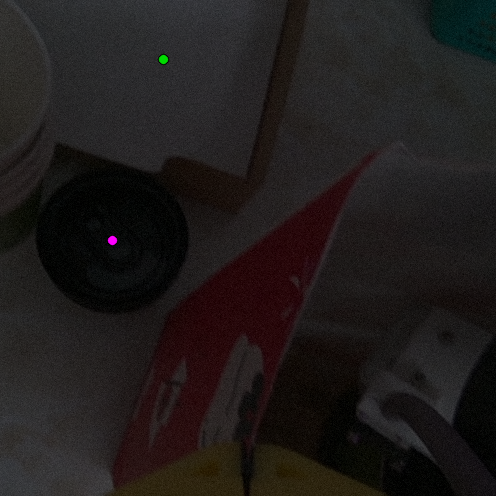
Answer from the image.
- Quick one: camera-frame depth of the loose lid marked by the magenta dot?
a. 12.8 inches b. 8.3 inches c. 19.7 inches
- a
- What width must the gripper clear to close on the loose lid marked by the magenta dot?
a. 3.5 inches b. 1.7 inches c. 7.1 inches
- a
